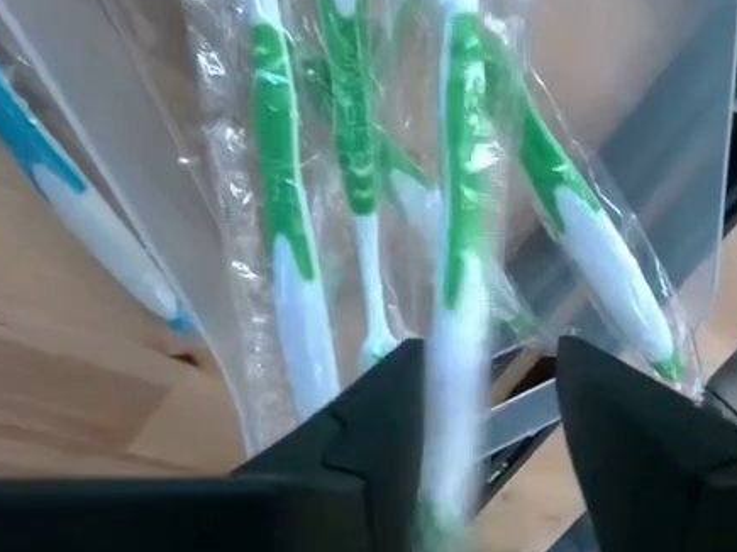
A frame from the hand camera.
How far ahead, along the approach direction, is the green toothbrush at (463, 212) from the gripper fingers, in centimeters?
Still 1.9 cm.
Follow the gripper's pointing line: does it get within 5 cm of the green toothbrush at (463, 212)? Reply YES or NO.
YES.
